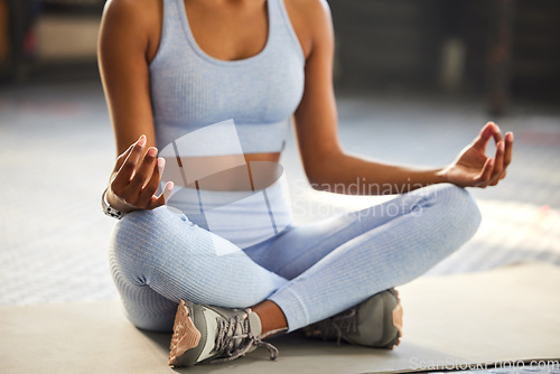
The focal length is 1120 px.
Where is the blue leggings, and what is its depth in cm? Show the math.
Pixel: (285, 258)
Endpoints: (113, 278), (473, 234)
Apparent span = sqrt((473 - 113)**2 + (278 - 234)**2) = 363 px
Physical span ~ 71.5 cm
Distance from the camera = focal length * physical span / apparent span = 1120 * 71.5 / 363 = 220.6 cm
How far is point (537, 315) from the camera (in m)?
2.510
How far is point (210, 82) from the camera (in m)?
2.258
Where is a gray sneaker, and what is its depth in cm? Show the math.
Pixel: (214, 335)
Endpoints: (171, 337), (276, 332)
Apparent span = sqrt((276 - 171)**2 + (337 - 332)**2) = 105 px
Physical span ~ 19.3 cm
Distance from the camera = focal length * physical span / apparent span = 1120 * 19.3 / 105 = 205.9 cm
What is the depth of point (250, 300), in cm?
215.5
